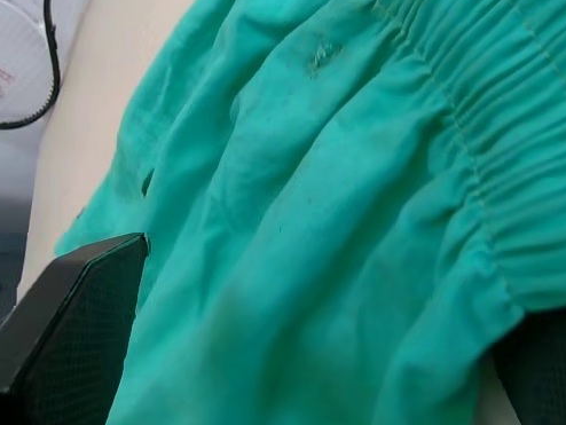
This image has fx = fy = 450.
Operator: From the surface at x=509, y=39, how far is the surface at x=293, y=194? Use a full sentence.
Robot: A straight line from the surface at x=509, y=39 to the surface at x=293, y=194 would be 2.0 inches long.
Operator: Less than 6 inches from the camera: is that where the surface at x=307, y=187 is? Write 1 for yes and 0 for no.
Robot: 1
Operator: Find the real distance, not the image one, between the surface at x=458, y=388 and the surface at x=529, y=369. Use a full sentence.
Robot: As the crow flies, the surface at x=458, y=388 to the surface at x=529, y=369 is 0.4 inches.
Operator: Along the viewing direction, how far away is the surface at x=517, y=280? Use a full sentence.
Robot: From the look of it, the surface at x=517, y=280 is 2.6 inches from the camera.
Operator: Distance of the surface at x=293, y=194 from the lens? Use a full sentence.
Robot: From the viewpoint of this photo, the surface at x=293, y=194 is 3.9 inches away.
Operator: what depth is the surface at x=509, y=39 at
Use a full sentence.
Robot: The camera sees the surface at x=509, y=39 at a depth of 2.7 inches.
